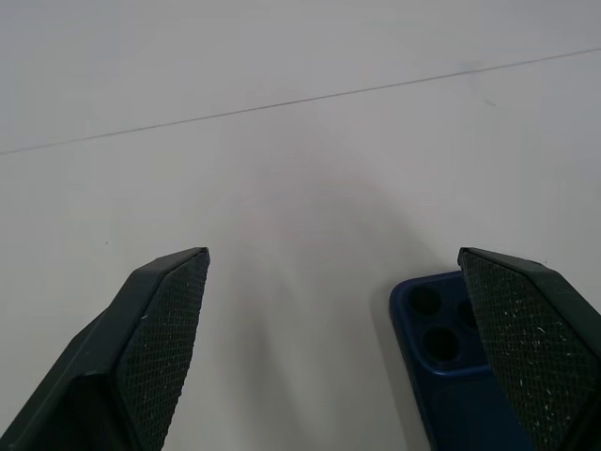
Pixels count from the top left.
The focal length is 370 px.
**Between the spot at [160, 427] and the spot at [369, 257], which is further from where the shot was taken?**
the spot at [369, 257]

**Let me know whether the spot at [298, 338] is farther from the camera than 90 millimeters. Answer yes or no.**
yes

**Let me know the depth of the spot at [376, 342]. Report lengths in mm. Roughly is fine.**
155 millimeters

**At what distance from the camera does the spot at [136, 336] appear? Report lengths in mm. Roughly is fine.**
61 millimeters

